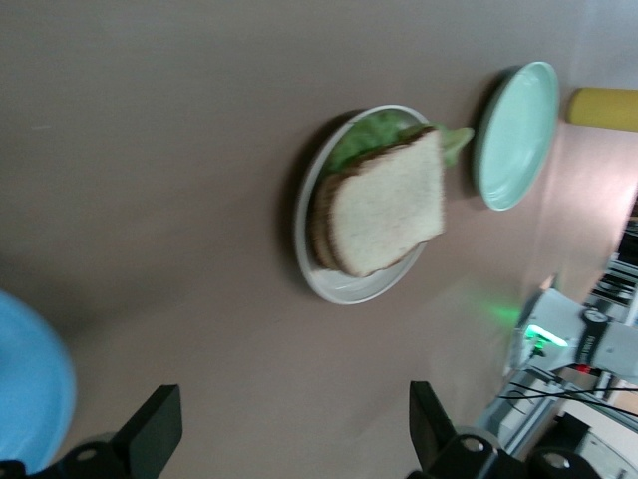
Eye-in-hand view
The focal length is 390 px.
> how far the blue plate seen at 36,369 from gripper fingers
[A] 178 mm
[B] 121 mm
[A] 178 mm
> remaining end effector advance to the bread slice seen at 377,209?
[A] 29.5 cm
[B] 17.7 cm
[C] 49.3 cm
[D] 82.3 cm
[B] 17.7 cm
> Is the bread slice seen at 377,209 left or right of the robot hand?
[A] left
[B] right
[B] right
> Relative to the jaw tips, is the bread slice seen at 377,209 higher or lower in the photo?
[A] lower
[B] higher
[B] higher
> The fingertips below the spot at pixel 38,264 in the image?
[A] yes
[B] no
[A] yes
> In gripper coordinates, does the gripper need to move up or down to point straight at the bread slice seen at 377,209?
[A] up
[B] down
[A] up
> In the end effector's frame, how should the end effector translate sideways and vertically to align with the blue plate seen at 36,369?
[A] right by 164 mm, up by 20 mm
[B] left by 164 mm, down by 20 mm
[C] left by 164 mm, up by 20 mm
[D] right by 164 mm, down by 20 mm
[B] left by 164 mm, down by 20 mm
